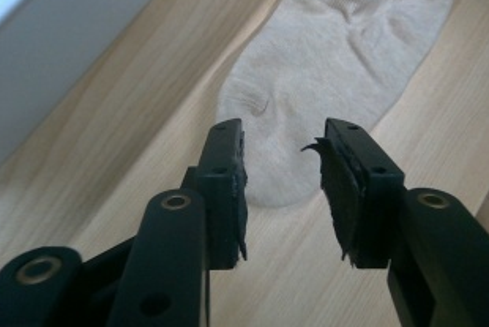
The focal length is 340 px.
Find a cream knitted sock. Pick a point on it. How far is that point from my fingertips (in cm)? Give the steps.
Where the fingertips would meet: at (273, 138), depth: about 10.8 cm
Cream knitted sock: at (327, 63), depth: about 19.3 cm
Forward = object depth - fingertip depth = 19.3 - 10.8 = 8.5 cm
Right of the fingertips: about 3.4 cm
Down from the fingertips: about -4.6 cm
Total distance = sqrt(forward^2 + right^2 + down^2) = sqrt(8.5^2 + 3.4^2 + (-4.6)^2) = 10.2 cm
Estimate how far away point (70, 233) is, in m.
0.156
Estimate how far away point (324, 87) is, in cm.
19.1
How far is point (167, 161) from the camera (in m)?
0.169
